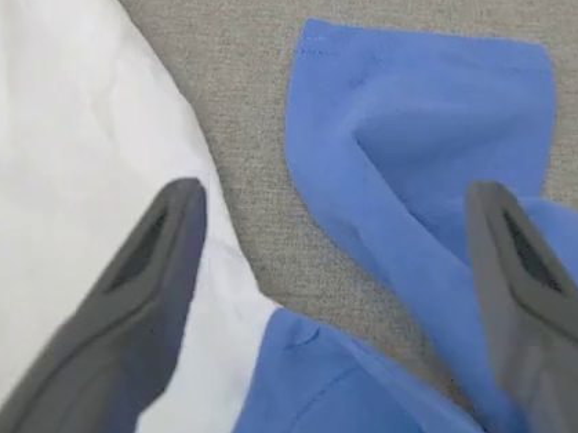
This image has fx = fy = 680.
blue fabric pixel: (341, 419)
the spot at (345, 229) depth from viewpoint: 21.7 cm
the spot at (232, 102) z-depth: 25.7 cm
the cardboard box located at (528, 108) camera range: Not in view
